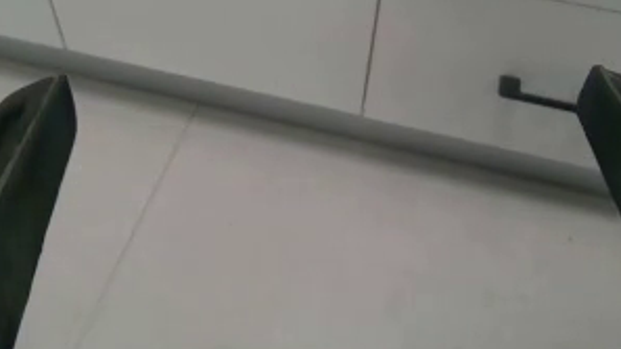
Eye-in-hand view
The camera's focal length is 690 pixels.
> Point (559,172) is further than point (383,57) by how much, in m?
approximately 0.134 metres
> Point (532,184) is further than point (331,53) by how much, in m?
approximately 0.150 metres
> What depth does the camera see point (249,199) at, in m?
approximately 0.812 metres
> Camera-to-point (580,333) range, in m?
approximately 0.757 metres
> From this vantage point, how far off is point (446,105), in m?
approximately 0.721 metres
